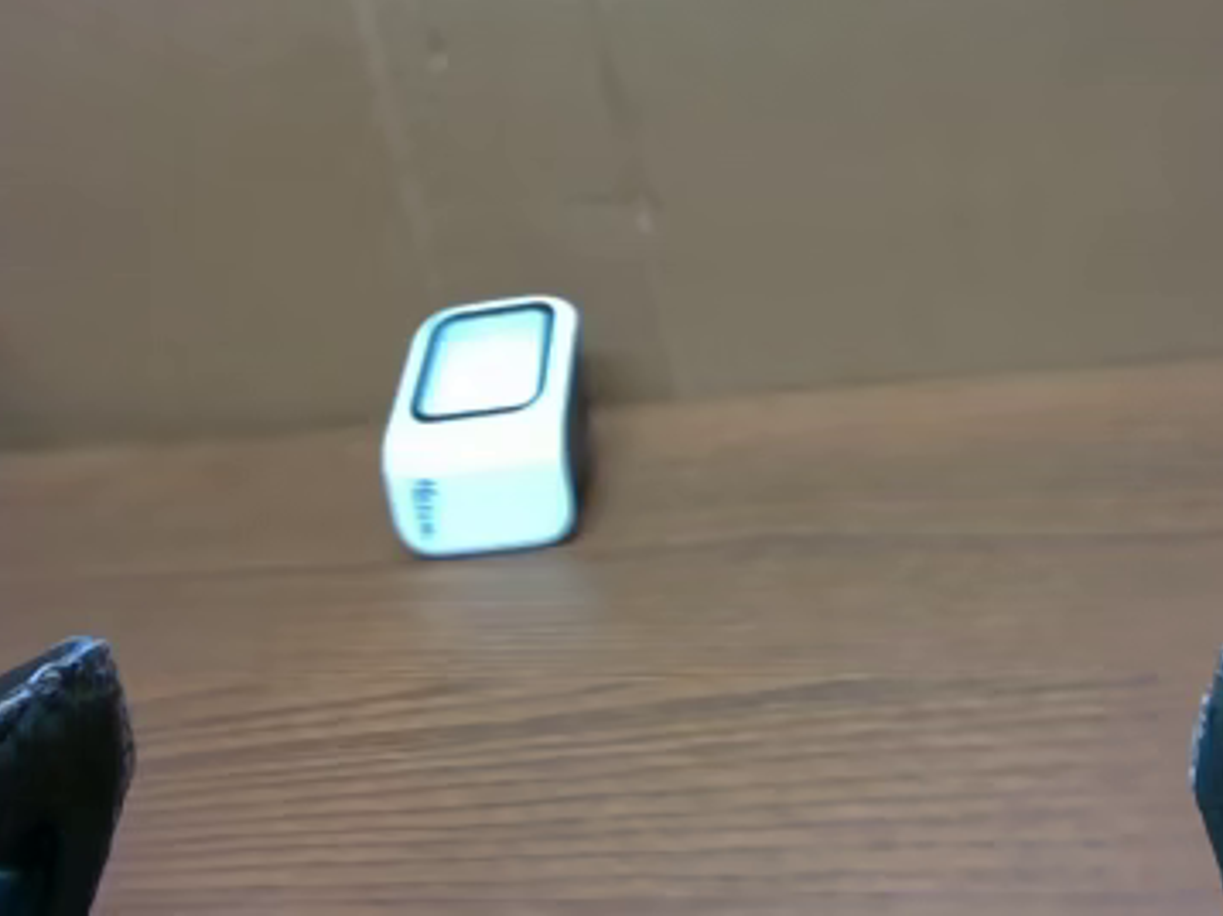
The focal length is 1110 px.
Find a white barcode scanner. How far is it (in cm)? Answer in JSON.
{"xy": [486, 408], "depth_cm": 55.1}
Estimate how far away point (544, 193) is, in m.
0.65
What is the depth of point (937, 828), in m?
0.34
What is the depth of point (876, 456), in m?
0.57
